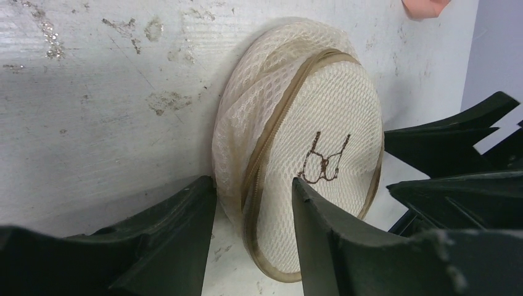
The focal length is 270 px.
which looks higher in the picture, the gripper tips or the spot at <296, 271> the gripper tips
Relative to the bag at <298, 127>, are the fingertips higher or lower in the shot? lower
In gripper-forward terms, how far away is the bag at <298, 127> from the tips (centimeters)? 2.8 cm
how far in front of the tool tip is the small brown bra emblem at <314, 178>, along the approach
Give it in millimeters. 23 mm
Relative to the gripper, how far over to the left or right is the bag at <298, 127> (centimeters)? right: 2.7 cm
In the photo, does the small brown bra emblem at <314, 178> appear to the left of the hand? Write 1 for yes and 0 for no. 0
